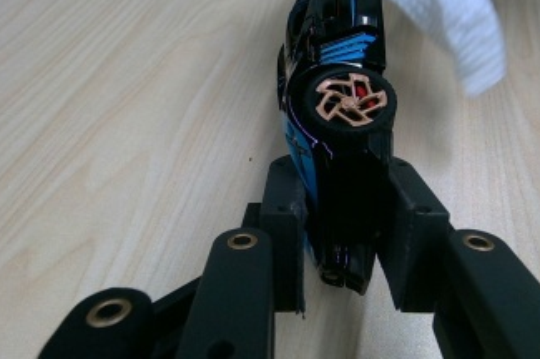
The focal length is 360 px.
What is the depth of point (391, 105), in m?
0.070
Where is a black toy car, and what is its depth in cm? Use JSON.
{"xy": [333, 90], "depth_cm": 7.2}
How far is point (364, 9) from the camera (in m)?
0.089
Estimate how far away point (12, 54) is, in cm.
19.7
